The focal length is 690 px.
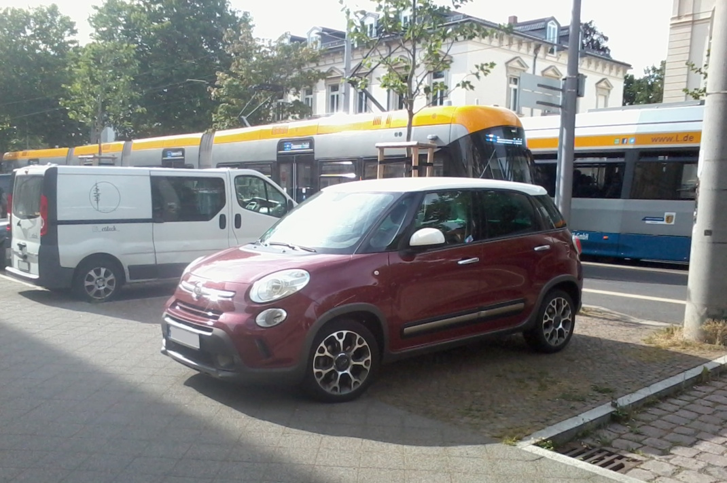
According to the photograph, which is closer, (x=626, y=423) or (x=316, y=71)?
(x=626, y=423)

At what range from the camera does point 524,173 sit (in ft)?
43.0

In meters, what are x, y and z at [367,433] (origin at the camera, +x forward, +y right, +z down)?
(4.84, 0.03, 1.34)

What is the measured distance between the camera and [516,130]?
1319 centimetres

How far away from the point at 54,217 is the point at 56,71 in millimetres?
34628

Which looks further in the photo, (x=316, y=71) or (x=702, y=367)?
(x=316, y=71)

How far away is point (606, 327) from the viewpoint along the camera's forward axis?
8.45 m

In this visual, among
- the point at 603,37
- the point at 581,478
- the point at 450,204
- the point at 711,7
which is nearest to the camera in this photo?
the point at 581,478

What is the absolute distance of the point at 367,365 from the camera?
552 centimetres

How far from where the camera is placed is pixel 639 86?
170ft

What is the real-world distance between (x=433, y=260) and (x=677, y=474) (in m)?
2.47

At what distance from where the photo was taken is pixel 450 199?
630 centimetres

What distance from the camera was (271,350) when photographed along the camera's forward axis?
5.09 meters

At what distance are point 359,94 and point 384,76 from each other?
73.5 ft

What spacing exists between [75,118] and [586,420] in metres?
23.3

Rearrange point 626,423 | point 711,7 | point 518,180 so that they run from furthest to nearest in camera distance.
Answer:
point 711,7, point 518,180, point 626,423

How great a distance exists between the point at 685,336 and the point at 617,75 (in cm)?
3508

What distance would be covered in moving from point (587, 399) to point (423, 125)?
8.50 m

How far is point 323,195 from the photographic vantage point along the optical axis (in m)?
6.75

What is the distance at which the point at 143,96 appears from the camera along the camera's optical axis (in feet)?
119

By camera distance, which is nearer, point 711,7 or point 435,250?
point 435,250

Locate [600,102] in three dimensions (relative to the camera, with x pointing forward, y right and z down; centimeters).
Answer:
(3878, 1322, -774)

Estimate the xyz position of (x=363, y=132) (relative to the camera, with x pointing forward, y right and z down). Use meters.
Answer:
(14.55, -0.01, -2.29)
